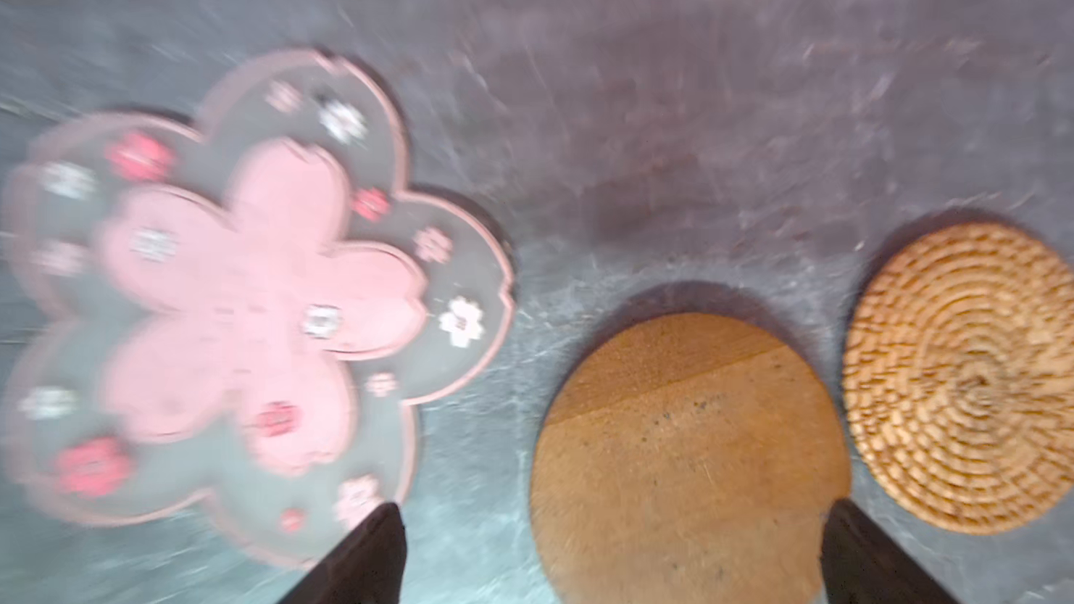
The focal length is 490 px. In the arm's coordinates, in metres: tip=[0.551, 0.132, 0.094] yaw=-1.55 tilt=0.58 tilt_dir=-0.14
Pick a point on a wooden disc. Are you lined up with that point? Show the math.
Wooden disc: pixel (690, 457)
Going straight down, the gripper lands at: (590, 453)
Gap right in the picture ≈ 0.033 m
Gap up in the picture ≈ -0.002 m
Picture right, in the arm's axes = (cos(yaw), sin(yaw)) = (cos(-1.55), sin(-1.55)) = (0.021, -1.000)
Picture up, in the arm's axes = (-sin(yaw), cos(yaw)) = (1.000, 0.021)
Move = gap right × picture right + gap up × picture up = 0.033 × (0.021, -1.000) + (-0.002) × (1.000, 0.021) = (-0.001, -0.033) m
Target = tip + move = (0.551, 0.132) + (-0.001, -0.033) = (0.550, 0.099) m
Distance to move = √((-0.001)² + (-0.033)²) = 0.033 m
Lined up (within 0.02 m)? 0.033 ≥ 0.02, so no
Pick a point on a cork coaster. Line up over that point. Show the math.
Cork coaster: pixel (975, 364)
Going straight down, the gripper lands at: (590, 453)
Gap right in the picture ≈ 0.143 m
Gap up in the picture ≈ 0.025 m
Picture right, in the arm's axes = (cos(yaw), sin(yaw)) = (cos(-1.55), sin(-1.55)) = (0.021, -1.000)
Picture up, in the arm's axes = (-sin(yaw), cos(yaw)) = (1.000, 0.021)
Move = gap right × picture right + gap up × picture up = 0.143 × (0.021, -1.000) + 0.025 × (1.000, 0.021) = (0.028, -0.142) m
Target = tip + move = (0.551, 0.132) + (0.028, -0.142) = (0.579, -0.010) m
Distance to move = √(0.028² + (-0.142)²) = 0.145 m
Lined up to begin with (within 0.02 m)? 0.145 ≥ 0.02, so no
